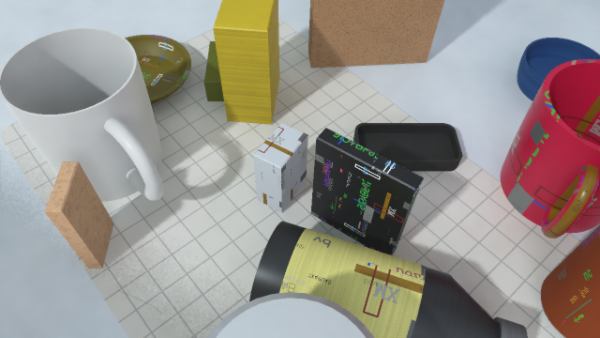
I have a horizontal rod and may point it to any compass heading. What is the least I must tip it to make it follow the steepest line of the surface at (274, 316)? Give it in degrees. 0
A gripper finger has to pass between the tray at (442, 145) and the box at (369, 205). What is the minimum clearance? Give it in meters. 0.05
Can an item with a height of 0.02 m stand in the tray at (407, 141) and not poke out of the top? no
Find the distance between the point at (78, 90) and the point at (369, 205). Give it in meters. 0.23
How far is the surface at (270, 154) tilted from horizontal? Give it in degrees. 0
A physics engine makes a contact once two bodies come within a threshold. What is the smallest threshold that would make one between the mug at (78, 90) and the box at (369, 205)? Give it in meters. 0.09
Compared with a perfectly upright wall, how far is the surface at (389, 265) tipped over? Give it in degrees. 62
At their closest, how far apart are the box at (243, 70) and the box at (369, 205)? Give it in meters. 0.08
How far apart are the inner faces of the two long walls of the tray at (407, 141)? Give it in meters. 0.03
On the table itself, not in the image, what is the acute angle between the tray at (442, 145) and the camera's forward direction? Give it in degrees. 88
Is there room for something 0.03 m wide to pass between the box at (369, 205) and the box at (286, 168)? no
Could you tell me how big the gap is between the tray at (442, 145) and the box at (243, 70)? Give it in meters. 0.07
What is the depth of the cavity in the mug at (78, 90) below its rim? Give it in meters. 0.08
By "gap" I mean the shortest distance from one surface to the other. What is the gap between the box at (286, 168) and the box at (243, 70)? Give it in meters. 0.05
